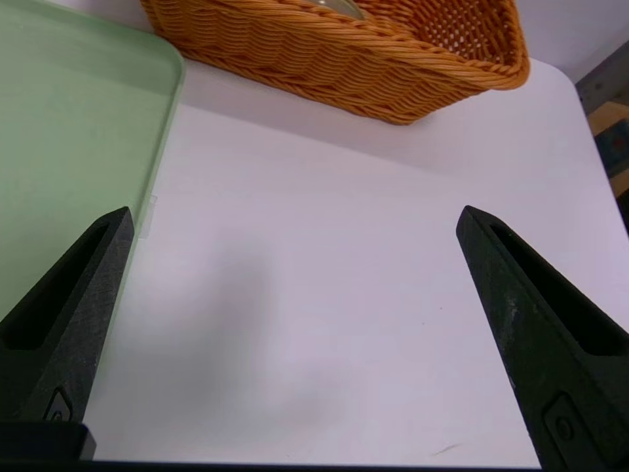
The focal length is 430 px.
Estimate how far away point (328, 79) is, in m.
0.32
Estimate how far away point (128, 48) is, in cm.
31.4
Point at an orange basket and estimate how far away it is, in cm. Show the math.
Position in the image: (345, 59)
Edge pixels: (200, 62), (530, 62)
Size in pixels = 530 − 200 = 330 px
Physical size ≈ 23.6 cm
Depth = focal length × physical size / size in pixels = 430 × 23.6 / 330 = 30.8 cm
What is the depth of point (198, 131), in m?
0.30
